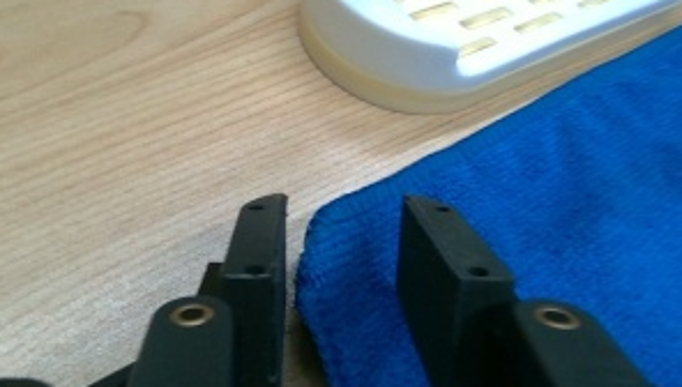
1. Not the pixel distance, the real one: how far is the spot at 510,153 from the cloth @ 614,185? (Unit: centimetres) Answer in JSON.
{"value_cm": 2.9}
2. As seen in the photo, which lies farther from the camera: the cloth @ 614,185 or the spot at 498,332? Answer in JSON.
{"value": "cloth @ 614,185"}
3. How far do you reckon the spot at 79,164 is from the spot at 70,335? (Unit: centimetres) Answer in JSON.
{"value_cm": 4.1}
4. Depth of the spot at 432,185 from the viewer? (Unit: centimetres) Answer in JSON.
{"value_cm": 12.1}
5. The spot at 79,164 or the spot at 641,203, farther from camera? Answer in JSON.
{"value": "spot at 641,203"}
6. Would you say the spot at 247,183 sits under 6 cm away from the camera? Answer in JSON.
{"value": false}
